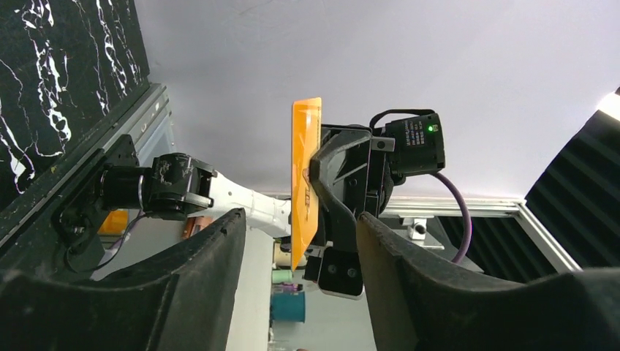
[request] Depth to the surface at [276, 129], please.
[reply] 724 mm
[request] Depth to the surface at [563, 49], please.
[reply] 604 mm
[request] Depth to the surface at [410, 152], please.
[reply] 305 mm
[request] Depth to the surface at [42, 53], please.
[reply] 332 mm
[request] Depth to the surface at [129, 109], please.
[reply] 527 mm
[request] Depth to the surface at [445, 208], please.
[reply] 853 mm
